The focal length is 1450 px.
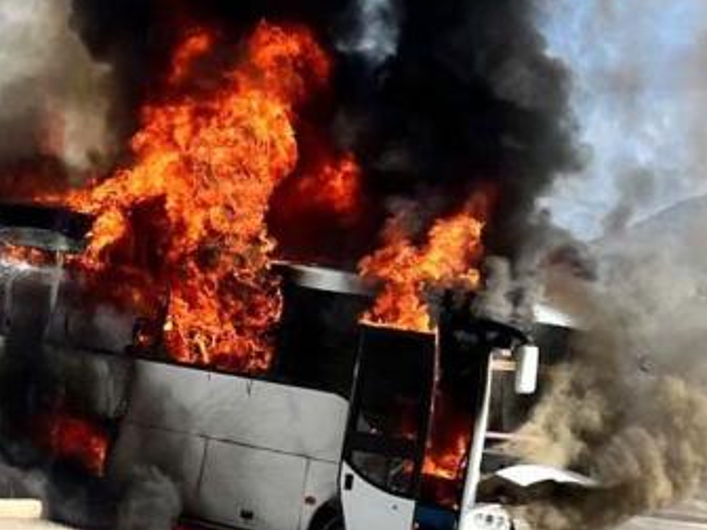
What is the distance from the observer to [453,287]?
1399cm

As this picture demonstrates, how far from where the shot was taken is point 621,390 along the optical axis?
14767 millimetres

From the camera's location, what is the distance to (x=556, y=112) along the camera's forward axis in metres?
17.7

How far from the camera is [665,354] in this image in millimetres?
15233

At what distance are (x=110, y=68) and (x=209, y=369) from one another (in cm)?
609

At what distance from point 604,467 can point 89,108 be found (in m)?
9.30

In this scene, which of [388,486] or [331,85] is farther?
[331,85]

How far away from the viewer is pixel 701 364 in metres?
15.6

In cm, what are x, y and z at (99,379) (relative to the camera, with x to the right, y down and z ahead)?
(-274, 124, 1558)

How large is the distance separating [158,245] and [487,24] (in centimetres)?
518

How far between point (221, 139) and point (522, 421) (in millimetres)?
4928

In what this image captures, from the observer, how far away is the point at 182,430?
49.2 feet

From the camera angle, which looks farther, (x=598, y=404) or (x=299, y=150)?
(x=299, y=150)

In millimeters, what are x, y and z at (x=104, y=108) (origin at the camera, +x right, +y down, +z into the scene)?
(-3367, -2118, 19526)

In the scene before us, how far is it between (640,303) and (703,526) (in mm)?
31139

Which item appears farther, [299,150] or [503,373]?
[299,150]

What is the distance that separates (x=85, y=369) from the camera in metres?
15.7

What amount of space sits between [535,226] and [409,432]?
3472 mm

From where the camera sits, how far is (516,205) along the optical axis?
16.5 metres

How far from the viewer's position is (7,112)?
21465 millimetres

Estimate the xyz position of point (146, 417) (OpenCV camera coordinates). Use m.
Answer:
(-2.19, 1.61, 15.23)
